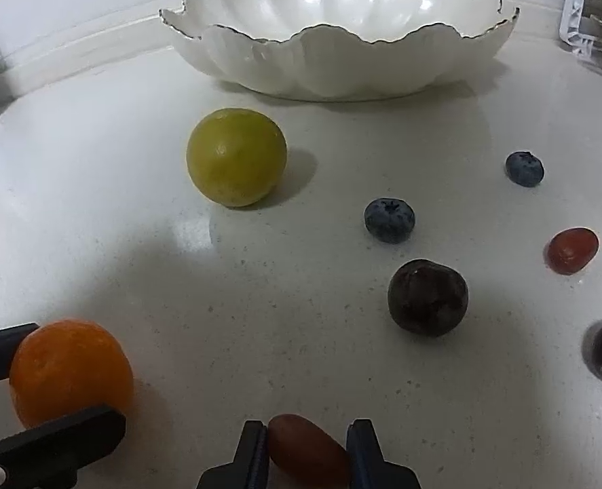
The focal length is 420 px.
<question>Give me the depth of the yellow-green citrus @ x=235, y=155. Give it in millimetres. Digits only.</question>
<answer>184</answer>
<question>Tell me how far into the scene point x=171, y=353 sits, measured from the camera. Give it in millimetres. Digits only.</question>
<answer>153</answer>
<question>Which object, the white scalloped bowl @ x=343, y=34 or the small red grape tomato @ x=306, y=450, has more distance to the camera?</question>
<answer>white scalloped bowl</answer>
<question>Guess how far point x=347, y=22 is from the lens. Give it in millimetres. Digits only.</question>
<answer>399</answer>
<question>Which is closest to the camera between point x=527, y=268 and point x=229, y=405?</question>
<answer>point x=229, y=405</answer>
<question>At what distance from the camera does point x=448, y=49 appear? Give it in millimetres. Digits only.</question>
<answer>220</answer>
<question>What's the depth to point x=58, y=439? Give it in millimetres. Digits only.</question>
<answer>88</answer>
<question>Measure the straight-line distance from point x=494, y=95 to the small red grape tomato @ x=306, y=450. Give it in millimetres. Digits only.</question>
<answer>299</answer>
